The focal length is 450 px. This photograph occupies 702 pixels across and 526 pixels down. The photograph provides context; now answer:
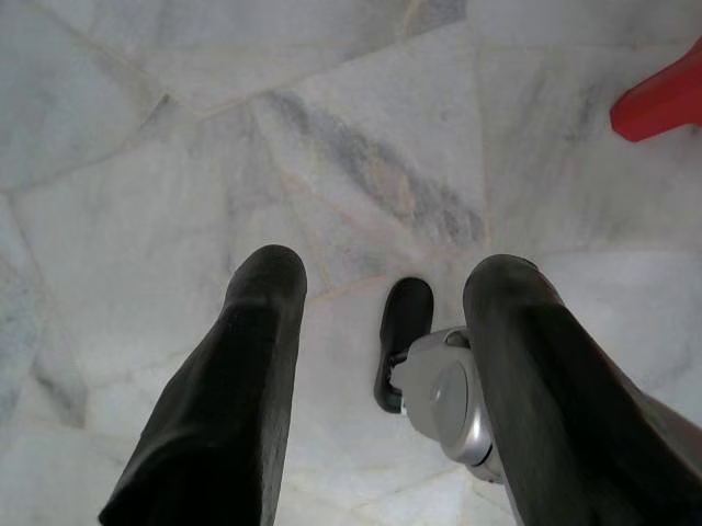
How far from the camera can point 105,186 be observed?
0.659m

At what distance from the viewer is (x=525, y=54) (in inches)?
26.19

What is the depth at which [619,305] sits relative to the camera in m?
0.660

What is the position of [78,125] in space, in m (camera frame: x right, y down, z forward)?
(-0.411, -0.209, 0.660)

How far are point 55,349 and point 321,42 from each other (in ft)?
1.983

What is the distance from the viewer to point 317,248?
0.654m

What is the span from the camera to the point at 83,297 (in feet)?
2.154

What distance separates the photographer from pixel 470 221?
25.84 inches

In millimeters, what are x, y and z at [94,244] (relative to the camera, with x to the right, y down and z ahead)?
(-384, -30, 658)

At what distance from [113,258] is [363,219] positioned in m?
0.375

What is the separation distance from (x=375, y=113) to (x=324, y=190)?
0.138 m

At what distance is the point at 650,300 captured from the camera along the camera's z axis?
2.171 ft

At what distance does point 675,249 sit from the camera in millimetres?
664

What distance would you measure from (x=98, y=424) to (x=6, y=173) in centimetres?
39.8

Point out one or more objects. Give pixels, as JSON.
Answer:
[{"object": "red stool leg", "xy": [661, 101]}]
